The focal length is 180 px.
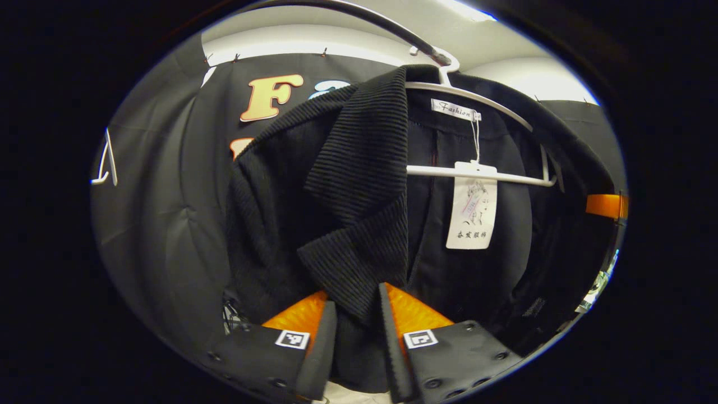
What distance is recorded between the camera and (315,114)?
13.0cm

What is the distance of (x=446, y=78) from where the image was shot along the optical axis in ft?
0.448

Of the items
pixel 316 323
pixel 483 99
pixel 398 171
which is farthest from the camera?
pixel 483 99

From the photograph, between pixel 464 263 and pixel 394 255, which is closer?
pixel 394 255

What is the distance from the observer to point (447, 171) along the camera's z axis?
148mm

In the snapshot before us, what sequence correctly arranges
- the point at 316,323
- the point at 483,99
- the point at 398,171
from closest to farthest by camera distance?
the point at 316,323 < the point at 398,171 < the point at 483,99

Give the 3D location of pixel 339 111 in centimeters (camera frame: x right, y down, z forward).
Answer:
(-1.6, -8.7, 12.9)

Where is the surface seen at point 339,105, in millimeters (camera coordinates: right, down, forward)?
(-16, -94, 129)

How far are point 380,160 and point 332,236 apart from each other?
0.062 metres

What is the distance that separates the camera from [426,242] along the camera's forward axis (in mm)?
172

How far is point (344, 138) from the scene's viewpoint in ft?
0.379

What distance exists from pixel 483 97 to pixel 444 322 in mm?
235

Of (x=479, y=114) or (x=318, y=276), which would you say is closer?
(x=318, y=276)

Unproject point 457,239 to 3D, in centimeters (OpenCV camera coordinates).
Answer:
(10.2, 4.2, 16.2)

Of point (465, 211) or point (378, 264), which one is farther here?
point (465, 211)

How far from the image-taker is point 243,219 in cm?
12.5

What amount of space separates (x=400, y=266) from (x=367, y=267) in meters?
0.028

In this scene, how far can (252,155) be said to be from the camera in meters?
0.130

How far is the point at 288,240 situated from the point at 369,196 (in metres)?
0.080

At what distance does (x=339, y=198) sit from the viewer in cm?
11.7

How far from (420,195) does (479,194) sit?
6.3cm

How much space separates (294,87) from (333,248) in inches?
36.74

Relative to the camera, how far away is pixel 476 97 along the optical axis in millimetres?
131
